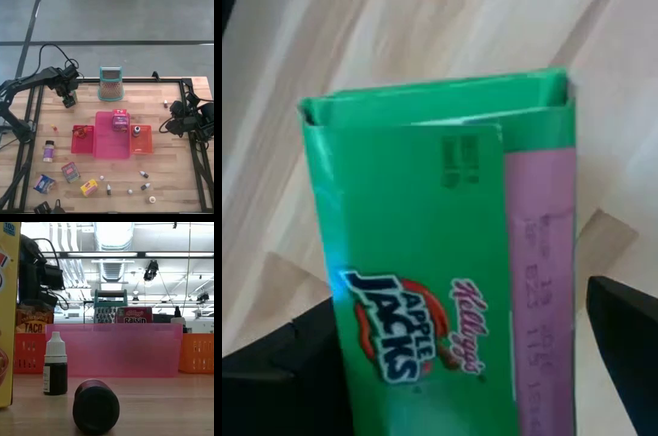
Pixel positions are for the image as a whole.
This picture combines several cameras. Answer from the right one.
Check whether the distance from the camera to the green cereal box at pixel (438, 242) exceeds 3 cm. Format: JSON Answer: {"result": true}
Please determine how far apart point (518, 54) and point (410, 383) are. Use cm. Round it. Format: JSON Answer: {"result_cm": 14}
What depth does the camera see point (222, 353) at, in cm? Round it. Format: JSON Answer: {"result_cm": 22}
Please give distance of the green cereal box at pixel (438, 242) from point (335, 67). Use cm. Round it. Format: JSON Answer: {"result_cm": 14}
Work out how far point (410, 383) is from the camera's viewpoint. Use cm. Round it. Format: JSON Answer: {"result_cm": 6}
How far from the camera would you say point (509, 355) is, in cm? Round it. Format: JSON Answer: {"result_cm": 6}
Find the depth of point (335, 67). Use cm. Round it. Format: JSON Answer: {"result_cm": 17}
